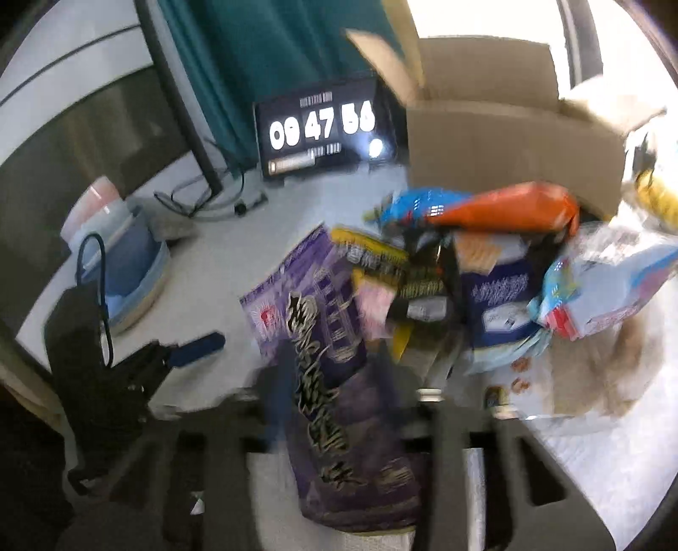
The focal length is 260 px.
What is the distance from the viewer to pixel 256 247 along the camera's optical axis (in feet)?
1.132

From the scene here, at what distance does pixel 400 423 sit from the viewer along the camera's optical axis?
0.226 ft

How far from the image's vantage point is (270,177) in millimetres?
449

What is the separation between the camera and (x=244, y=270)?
1.043 feet

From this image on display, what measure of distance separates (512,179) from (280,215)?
317mm

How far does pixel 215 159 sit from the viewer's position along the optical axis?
534mm

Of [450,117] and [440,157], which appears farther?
[440,157]

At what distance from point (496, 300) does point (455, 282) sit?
0.036 metres

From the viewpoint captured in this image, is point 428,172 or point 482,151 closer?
point 482,151

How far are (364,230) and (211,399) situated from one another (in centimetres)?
24.8

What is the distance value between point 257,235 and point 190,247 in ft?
0.482

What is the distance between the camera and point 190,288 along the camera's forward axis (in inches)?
12.88

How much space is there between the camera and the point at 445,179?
0.234 m

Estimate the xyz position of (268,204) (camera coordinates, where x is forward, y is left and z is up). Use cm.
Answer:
(42.6, 11.4, 12.4)

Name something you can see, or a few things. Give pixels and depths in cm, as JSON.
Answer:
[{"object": "orange packet", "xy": [509, 208], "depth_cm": 12.3}, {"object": "blue box", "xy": [500, 297], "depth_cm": 13.3}, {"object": "blue basin", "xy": [127, 271], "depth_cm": 29.3}]

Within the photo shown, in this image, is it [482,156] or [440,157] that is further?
[440,157]

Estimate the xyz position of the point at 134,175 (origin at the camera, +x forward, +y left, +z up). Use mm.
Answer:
(374, 394, 200)

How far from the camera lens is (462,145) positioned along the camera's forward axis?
20.8 cm
